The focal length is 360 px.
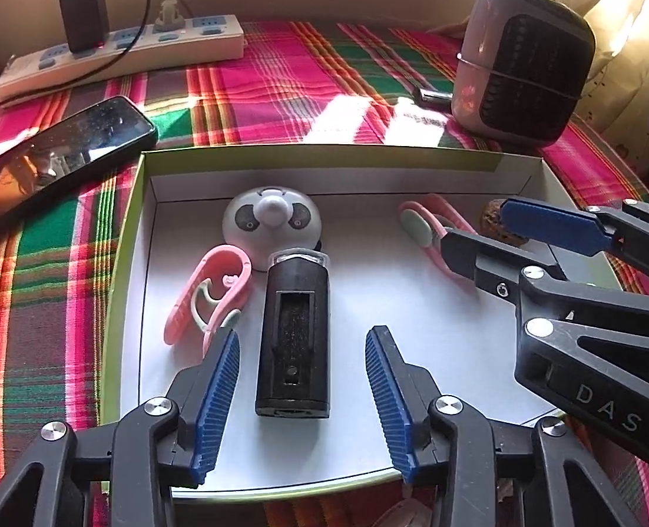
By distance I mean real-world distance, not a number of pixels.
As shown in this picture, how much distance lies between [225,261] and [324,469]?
0.301 ft

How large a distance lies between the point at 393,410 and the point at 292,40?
37.5 centimetres

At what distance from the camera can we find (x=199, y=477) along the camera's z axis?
6.5 cm

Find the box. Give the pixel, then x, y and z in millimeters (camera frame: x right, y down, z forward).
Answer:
(125,279), at (-74, 7, 121)

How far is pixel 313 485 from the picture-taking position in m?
0.11

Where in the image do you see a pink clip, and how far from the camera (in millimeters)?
(210, 297), 137 millimeters

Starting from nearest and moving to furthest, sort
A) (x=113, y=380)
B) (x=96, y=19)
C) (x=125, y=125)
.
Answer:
(x=113, y=380) < (x=125, y=125) < (x=96, y=19)

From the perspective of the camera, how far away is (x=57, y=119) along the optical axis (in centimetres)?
21.7

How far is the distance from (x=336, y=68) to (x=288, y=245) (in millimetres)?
234

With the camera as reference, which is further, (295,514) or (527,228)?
(527,228)

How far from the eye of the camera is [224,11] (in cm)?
36.4

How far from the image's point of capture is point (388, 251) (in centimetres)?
18.1

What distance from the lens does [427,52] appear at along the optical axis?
0.38 meters

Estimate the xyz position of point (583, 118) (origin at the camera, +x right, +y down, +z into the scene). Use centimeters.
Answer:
(51.6, -27.4, 53.8)

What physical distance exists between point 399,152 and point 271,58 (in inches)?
7.98

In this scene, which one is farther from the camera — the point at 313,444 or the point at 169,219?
the point at 169,219

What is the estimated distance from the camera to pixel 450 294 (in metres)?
0.17

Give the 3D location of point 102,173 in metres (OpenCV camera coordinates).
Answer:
(-0.133, -0.053, 0.185)

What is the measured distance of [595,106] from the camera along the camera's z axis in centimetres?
51.8
